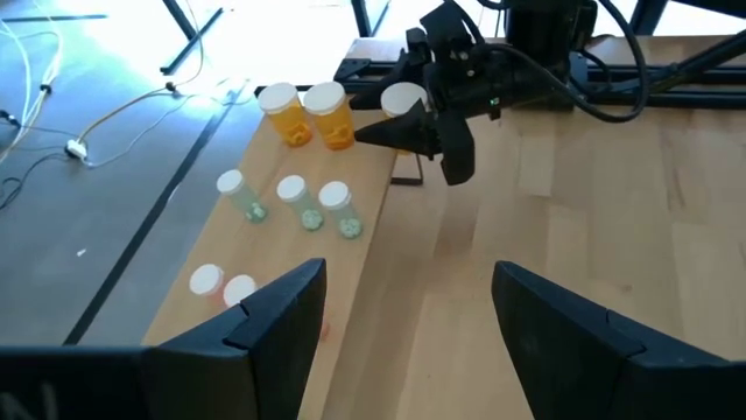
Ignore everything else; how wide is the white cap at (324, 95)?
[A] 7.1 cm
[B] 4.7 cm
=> B
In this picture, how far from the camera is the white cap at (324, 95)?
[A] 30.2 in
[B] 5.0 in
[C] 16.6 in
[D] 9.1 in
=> C
